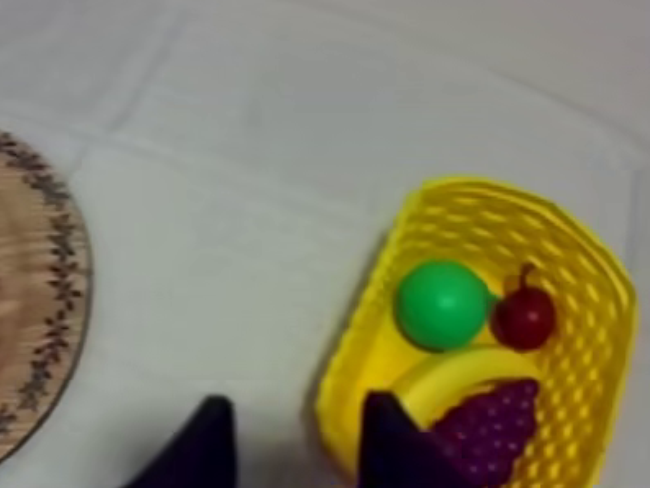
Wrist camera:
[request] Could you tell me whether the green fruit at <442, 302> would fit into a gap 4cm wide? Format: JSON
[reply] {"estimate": false}
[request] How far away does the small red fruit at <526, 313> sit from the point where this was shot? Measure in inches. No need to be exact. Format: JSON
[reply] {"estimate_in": 17}
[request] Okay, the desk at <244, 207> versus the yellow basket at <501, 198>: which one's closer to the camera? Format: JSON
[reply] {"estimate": "yellow basket"}
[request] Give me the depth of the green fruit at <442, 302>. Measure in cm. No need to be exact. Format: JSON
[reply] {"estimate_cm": 42}
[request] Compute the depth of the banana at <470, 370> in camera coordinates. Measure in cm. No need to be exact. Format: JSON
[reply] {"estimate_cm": 42}
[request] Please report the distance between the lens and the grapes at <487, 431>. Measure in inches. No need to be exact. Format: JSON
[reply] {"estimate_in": 16}
